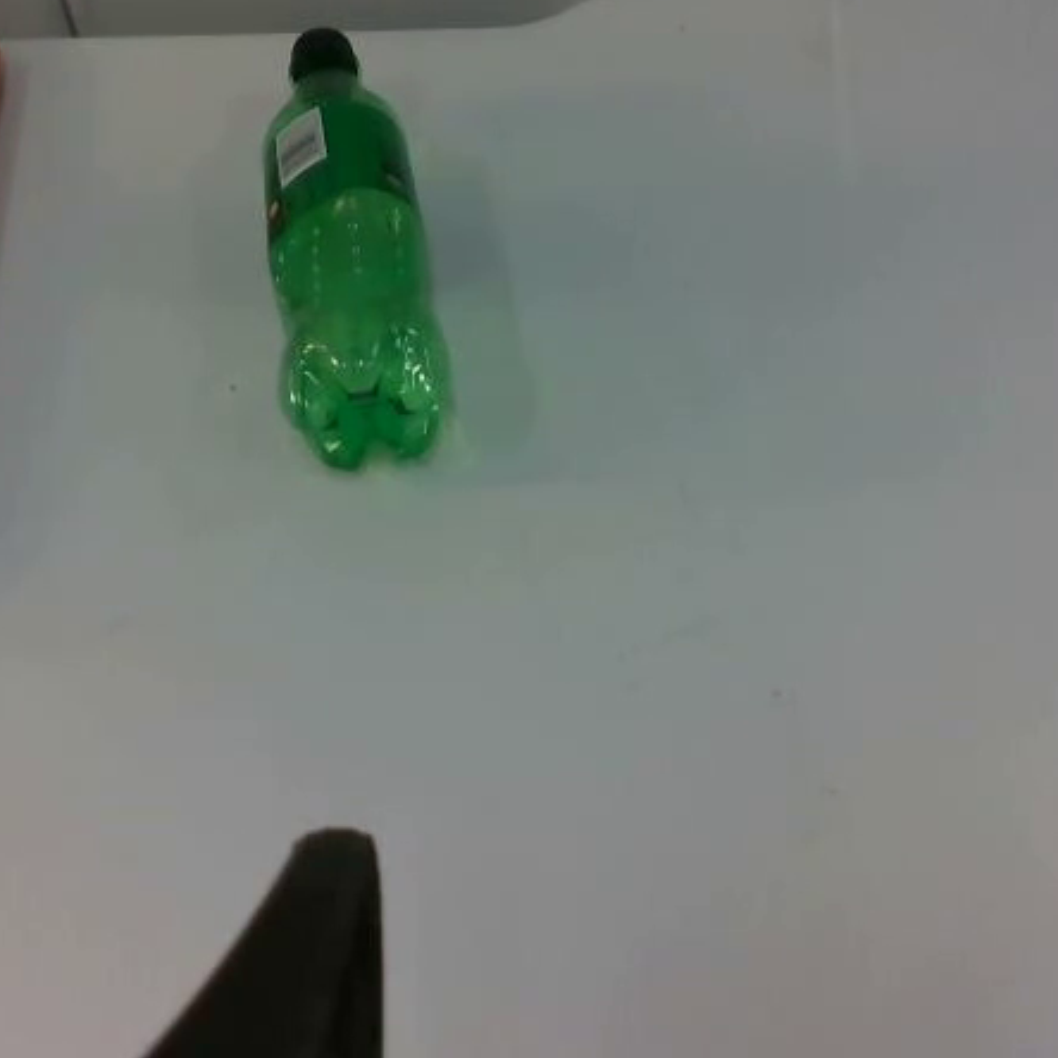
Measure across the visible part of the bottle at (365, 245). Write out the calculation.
True size ≈ 5.9 cm
Opposite edges: (271, 255), (423, 239)
Apparent size = √((423 − 271)² + (255 − 239)²) = 153 px
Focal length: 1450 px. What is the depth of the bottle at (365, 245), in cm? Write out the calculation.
Depth = focal length × true size ÷ apparent size = 1450 × 5.9 ÷ 153 = 55.9 cm
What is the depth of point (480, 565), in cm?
50.3
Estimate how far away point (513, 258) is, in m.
0.611
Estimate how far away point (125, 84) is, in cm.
72.8
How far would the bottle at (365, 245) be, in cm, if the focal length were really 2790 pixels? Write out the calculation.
Depth = focal length × true size ÷ apparent size = 2790 × 5.9 ÷ 153 = 107.6 cm
